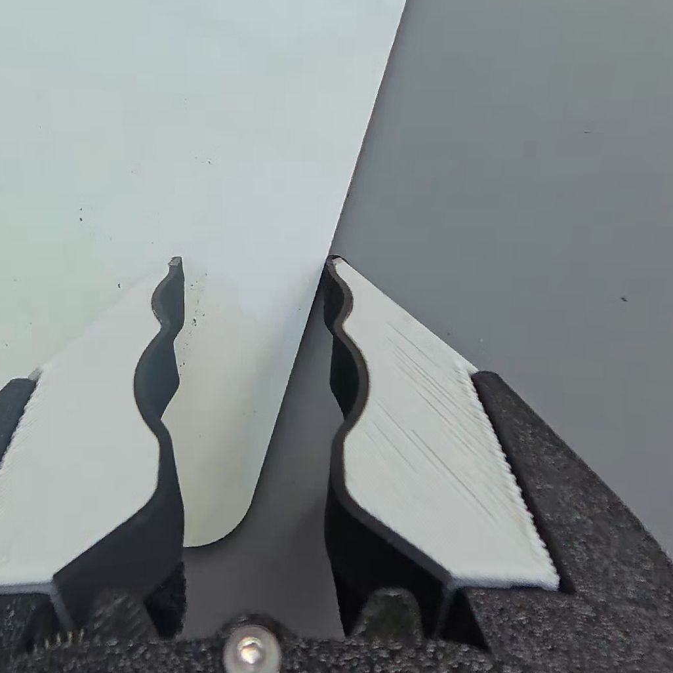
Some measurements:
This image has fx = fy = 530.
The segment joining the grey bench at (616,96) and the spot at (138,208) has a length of 13.5 cm.
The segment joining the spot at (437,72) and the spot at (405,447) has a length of 11.3 cm.
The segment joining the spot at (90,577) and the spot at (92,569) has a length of 0.1 cm.
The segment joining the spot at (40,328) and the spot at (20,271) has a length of 2.0 cm.
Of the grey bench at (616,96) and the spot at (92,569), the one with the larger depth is the grey bench at (616,96).
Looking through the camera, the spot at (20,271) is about 15.7 cm away.
